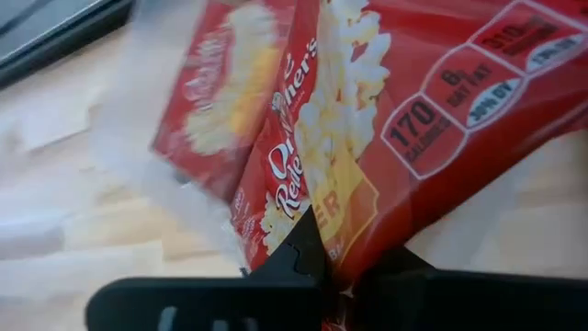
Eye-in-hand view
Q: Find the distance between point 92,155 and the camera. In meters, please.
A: 0.276 m.
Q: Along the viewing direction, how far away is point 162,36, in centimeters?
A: 23.8 cm.
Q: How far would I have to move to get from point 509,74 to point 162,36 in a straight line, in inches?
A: 9.9 in.
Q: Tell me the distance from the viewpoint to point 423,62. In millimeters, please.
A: 65 mm.
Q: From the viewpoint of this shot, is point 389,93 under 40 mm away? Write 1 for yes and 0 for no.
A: 0
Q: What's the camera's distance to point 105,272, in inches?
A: 10.1 in.
